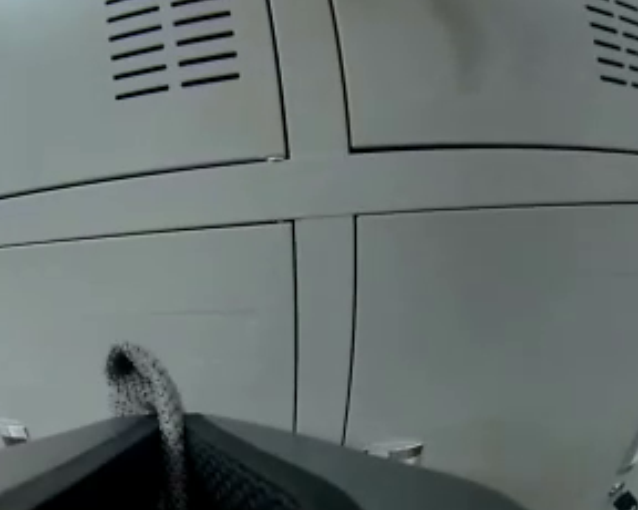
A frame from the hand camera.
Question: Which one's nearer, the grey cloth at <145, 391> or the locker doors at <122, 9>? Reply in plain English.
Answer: Comparing the grey cloth at <145, 391> with the locker doors at <122, 9>, the nearer to the camera is the grey cloth.

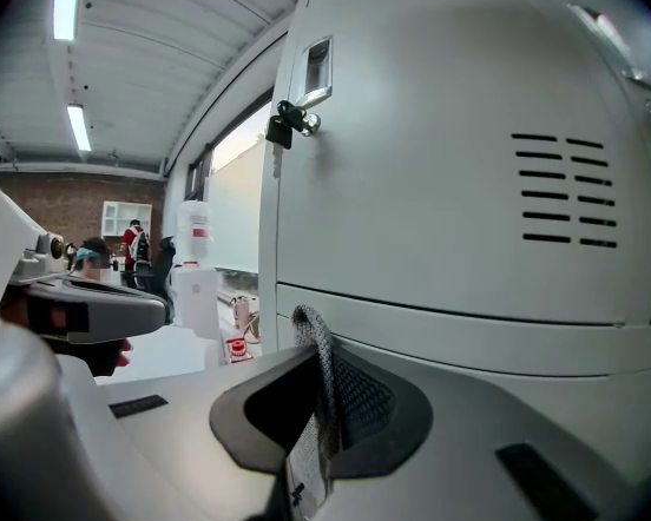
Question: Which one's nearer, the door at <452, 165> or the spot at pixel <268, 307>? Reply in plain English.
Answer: Comparing the door at <452, 165> with the spot at pixel <268, 307>, the nearer to the camera is the door at <452, 165>.

